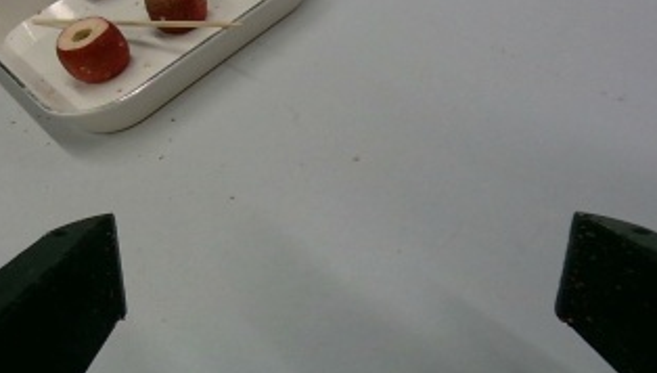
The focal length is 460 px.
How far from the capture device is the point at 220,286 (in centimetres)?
14.1

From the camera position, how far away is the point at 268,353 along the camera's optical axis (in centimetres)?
12.7

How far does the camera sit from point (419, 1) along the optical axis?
0.727ft

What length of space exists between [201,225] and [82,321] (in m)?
0.083

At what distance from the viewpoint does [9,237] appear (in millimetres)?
162

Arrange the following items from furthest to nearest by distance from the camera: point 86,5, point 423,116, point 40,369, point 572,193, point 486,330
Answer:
point 86,5, point 423,116, point 572,193, point 486,330, point 40,369

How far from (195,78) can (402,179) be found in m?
0.104

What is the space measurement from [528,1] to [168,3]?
0.165m

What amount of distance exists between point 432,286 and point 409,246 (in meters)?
0.015

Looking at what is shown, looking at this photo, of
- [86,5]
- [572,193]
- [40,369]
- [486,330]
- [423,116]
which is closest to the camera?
[40,369]

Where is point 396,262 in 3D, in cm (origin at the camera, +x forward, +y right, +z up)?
(14.0, 2.0, -2.3)

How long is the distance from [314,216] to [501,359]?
69mm

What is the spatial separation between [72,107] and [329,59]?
0.119 m

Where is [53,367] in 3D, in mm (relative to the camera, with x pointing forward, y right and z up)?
(65, -42, -27)

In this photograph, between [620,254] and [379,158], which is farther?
[379,158]

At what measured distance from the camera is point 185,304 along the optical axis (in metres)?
0.138

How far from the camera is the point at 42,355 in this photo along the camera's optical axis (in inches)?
2.47

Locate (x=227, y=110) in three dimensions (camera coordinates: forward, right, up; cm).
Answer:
(19.1, -4.3, 3.2)

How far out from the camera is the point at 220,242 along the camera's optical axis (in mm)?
151

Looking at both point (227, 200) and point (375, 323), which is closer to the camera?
point (375, 323)

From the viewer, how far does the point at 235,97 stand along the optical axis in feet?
0.642

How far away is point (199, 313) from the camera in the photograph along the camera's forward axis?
0.136 m

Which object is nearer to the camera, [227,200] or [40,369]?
[40,369]
